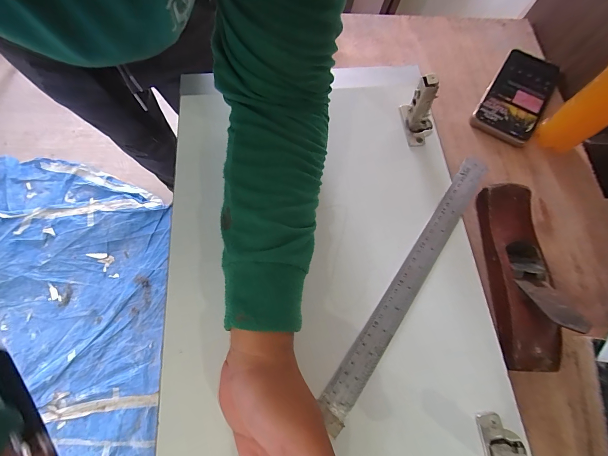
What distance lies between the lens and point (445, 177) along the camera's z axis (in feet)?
1.115

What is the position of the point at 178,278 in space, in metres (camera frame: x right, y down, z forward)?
(-0.127, 0.051, 0.292)

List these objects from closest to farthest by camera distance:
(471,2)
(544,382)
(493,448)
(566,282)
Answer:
1. (493,448)
2. (544,382)
3. (566,282)
4. (471,2)

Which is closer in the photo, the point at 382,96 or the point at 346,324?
the point at 346,324

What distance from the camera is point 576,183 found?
0.366m

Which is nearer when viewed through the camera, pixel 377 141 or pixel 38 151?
pixel 377 141

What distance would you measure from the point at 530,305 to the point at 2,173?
167.1 cm

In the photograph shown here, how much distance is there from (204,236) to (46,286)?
3.525ft

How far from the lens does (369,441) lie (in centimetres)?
25.0

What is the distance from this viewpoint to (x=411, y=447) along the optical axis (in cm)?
24.8

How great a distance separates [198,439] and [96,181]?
1.208 metres

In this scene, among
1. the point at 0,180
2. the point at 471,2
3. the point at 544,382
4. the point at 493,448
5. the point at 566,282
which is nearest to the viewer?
the point at 493,448

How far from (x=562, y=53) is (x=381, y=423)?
551mm

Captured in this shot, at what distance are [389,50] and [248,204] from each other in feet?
1.180

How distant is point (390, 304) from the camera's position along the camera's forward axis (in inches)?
11.32

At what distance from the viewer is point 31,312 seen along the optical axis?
3.229ft

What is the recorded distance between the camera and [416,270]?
0.980ft

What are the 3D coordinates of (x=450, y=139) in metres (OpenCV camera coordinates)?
(0.193, -0.117, 0.378)

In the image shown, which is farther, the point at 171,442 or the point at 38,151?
the point at 38,151

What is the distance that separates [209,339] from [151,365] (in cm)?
86.2

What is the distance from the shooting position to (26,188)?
1.119 m

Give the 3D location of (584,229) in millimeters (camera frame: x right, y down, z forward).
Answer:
(339, 2, 349)

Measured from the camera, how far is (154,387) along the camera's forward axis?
92.8 centimetres
